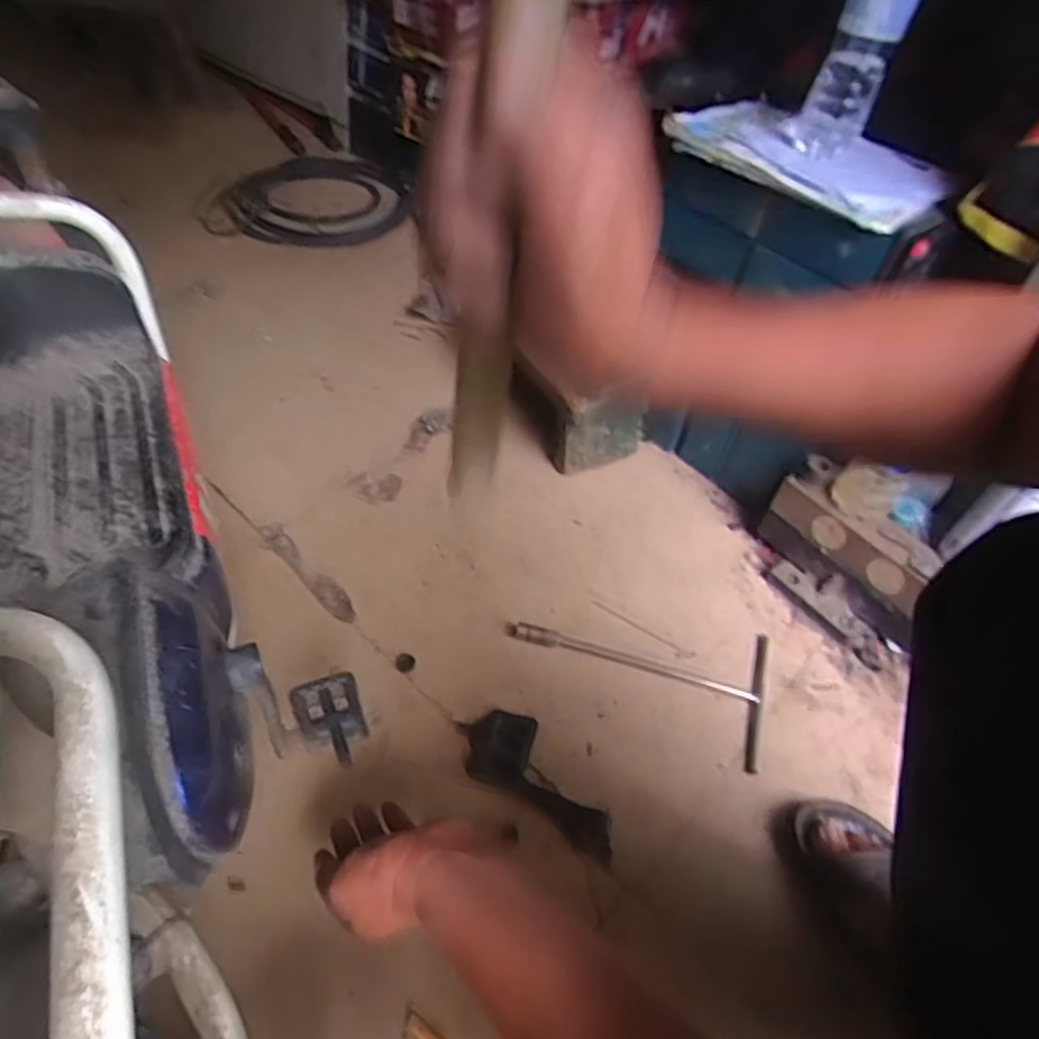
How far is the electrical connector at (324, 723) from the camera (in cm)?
57.8
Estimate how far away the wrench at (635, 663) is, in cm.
82.8
